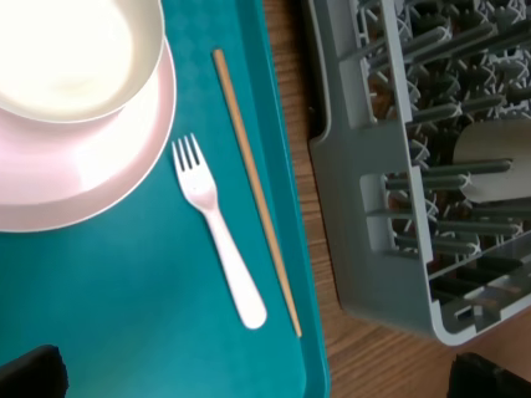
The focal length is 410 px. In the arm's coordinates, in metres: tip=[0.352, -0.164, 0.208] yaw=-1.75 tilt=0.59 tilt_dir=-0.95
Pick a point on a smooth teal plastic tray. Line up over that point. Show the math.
Smooth teal plastic tray: at (103, 287)
Spot straight below the gripper: (129, 260)
Error right in the picture ≈ -0.017 m
Error up in the picture ≈ -0.018 m
Picture right, in the arm's axes = (cos(yaw), sin(yaw)) = (cos(-1.75), sin(-1.75)) = (-0.178, -0.984)
Picture up, in the arm's axes = (-sin(yaw), cos(yaw)) = (0.984, -0.178)
Move = error right × picture right + error up × picture up = -0.017 × (-0.178, -0.984) + (-0.018) × (0.984, -0.178) = (-0.015, 0.020) m
New position = tip + move = (0.352, -0.164) + (-0.015, 0.020) = (0.337, -0.144) m
Distance to move = √((-0.015)² + 0.020²) = 0.025 m
Lined up to begin with (within 0.02 m)? 0.025 ≥ 0.02, so no
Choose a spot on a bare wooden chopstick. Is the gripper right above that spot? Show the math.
Bare wooden chopstick: at (223, 69)
Spot straight below the gripper: (129, 260)
Error right in the picture ≈ 0.067 m
Error up in the picture ≈ 0.141 m
Picture right, in the arm's axes = (cos(yaw), sin(yaw)) = (cos(-1.75), sin(-1.75)) = (-0.178, -0.984)
Picture up, in the arm's axes = (-sin(yaw), cos(yaw)) = (0.984, -0.178)
Move = error right × picture right + error up × picture up = 0.067 × (-0.178, -0.984) + 0.141 × (0.984, -0.178) = (0.127, -0.091) m
New position = tip + move = (0.352, -0.164) + (0.127, -0.091) = (0.479, -0.255) m
Distance to move = √(0.127² + (-0.091)²) = 0.156 m
Lined up (within 0.02 m)? 0.156 ≥ 0.02, so no
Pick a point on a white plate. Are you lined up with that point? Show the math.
White plate: at (4, 173)
Spot straight below the gripper: (129, 260)
Error right in the picture ≈ -0.076 m
Error up in the picture ≈ 0.058 m
Picture right, in the arm's axes = (cos(yaw), sin(yaw)) = (cos(-1.75), sin(-1.75)) = (-0.178, -0.984)
Picture up, in the arm's axes = (-sin(yaw), cos(yaw)) = (0.984, -0.178)
Move = error right × picture right + error up × picture up = -0.076 × (-0.178, -0.984) + 0.058 × (0.984, -0.178) = (0.071, 0.064) m
New position = tip + move = (0.352, -0.164) + (0.071, 0.064) = (0.423, -0.100) m
Distance to move = √(0.071² + 0.064²) = 0.096 m
Lined up (within 0.02 m)? 0.096 ≥ 0.02, so no
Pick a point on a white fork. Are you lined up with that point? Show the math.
White fork: at (198, 185)
Spot straight below the gripper: (129, 260)
Error right in the picture ≈ 0.048 m
Error up in the picture ≈ 0.053 m
Picture right, in the arm's axes = (cos(yaw), sin(yaw)) = (cos(-1.75), sin(-1.75)) = (-0.178, -0.984)
Picture up, in the arm's axes = (-sin(yaw), cos(yaw)) = (0.984, -0.178)
Move = error right × picture right + error up × picture up = 0.048 × (-0.178, -0.984) + 0.053 × (0.984, -0.178) = (0.044, -0.057) m
New position = tip + move = (0.352, -0.164) + (0.044, -0.057) = (0.396, -0.221) m
Distance to move = √(0.044² + (-0.057)²) = 0.072 m
Lined up (within 0.02 m)? 0.072 ≥ 0.02, so no
